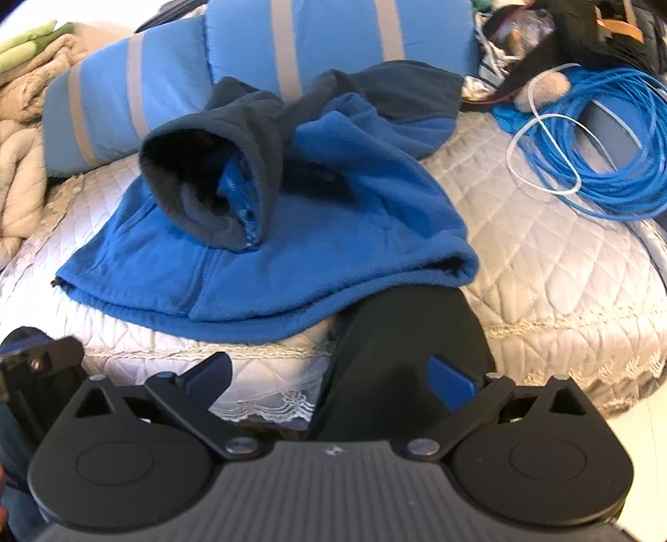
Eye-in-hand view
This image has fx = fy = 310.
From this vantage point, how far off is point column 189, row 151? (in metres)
About 0.339 m.
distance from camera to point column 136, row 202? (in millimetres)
About 412 mm.
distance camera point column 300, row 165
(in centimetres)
About 31.0 cm.
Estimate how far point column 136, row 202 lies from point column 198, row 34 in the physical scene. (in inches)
About 18.0 in.
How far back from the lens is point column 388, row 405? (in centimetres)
About 14.3 cm.
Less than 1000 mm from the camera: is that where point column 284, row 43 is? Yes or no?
Yes.
